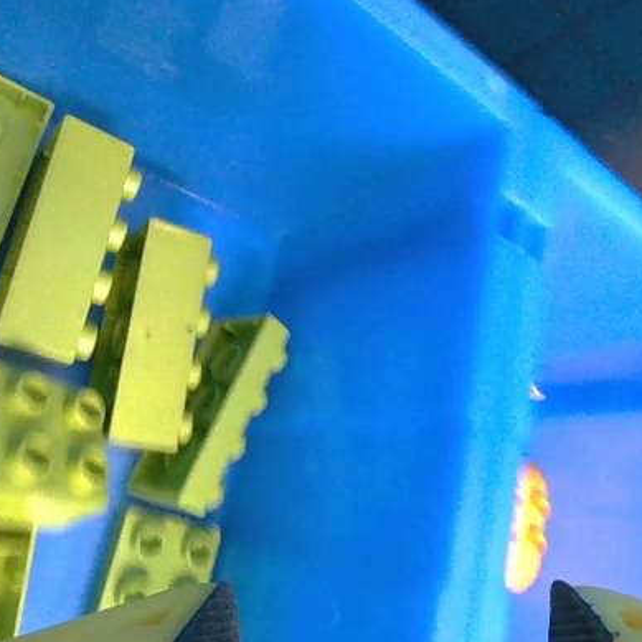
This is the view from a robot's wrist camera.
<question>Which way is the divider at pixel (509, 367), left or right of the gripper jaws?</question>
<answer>right</answer>
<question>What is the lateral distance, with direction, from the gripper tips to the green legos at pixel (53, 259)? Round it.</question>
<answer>left: 9 cm</answer>
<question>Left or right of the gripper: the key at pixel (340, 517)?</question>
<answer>not in this picture</answer>
